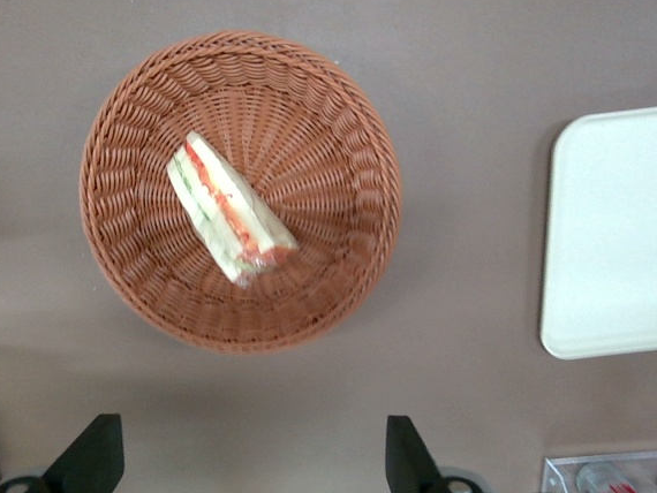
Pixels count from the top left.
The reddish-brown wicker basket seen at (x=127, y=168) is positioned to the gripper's left.
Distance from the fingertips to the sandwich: 23.0 cm.
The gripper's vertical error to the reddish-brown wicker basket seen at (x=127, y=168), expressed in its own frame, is 11.1 cm up.
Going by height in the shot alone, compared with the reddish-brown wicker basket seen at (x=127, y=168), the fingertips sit lower.
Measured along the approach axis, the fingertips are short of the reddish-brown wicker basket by 28.6 cm.
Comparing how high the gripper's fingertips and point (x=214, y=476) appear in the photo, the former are higher.
